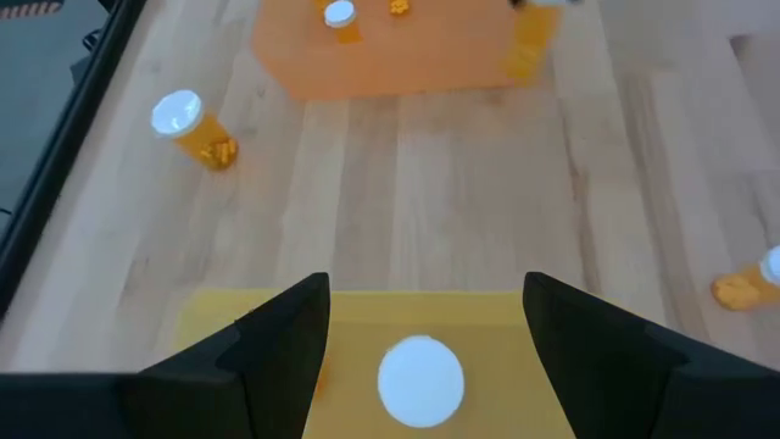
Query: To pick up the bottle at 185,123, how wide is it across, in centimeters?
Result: About 3.8 cm.
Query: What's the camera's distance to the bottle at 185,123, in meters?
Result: Somewhere near 0.313 m.
